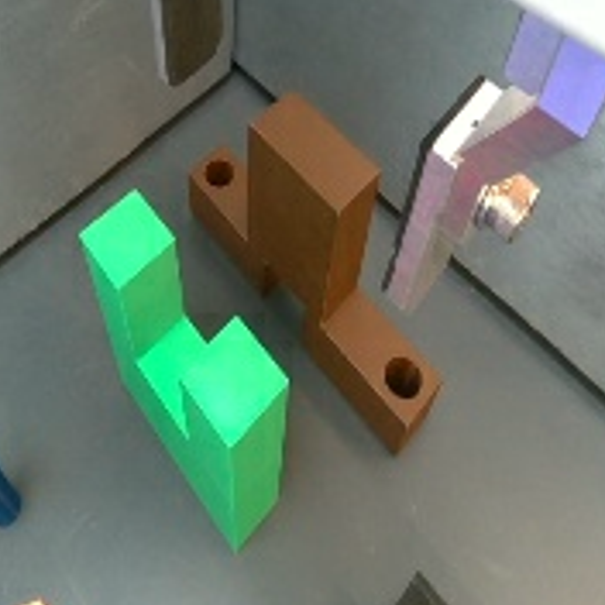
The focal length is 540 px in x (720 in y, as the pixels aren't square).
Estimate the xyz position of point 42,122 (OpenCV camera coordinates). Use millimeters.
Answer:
(-172, -90, 338)

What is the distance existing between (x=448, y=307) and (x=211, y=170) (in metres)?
0.17

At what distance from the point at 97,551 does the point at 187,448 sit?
6.9 centimetres

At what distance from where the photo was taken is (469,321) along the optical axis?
1.135ft

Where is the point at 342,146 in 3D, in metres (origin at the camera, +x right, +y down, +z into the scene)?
(0.019, -0.057, 0.260)

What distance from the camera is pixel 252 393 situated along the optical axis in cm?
20.1

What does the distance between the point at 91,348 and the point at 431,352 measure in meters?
0.20

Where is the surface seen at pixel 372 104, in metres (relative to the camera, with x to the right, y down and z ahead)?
(0.047, -0.101, 0.365)

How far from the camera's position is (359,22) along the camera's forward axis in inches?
13.73

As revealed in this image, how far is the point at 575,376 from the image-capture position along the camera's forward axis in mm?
334

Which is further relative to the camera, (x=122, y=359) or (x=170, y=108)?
(x=170, y=108)

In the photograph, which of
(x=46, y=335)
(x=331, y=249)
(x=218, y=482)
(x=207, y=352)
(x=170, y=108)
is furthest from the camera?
(x=170, y=108)

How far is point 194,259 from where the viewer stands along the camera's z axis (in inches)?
13.73

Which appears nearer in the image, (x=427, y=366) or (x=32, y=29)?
(x=427, y=366)

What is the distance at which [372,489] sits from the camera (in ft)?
0.97

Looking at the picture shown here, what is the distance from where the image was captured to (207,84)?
1.359 feet

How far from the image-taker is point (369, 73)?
1.175 feet

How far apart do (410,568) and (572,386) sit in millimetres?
133

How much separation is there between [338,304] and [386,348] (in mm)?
31

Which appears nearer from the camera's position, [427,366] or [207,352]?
[207,352]

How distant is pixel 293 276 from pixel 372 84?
129mm

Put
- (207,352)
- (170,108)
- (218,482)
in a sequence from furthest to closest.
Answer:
(170,108)
(218,482)
(207,352)

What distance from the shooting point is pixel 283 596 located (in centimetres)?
26.8
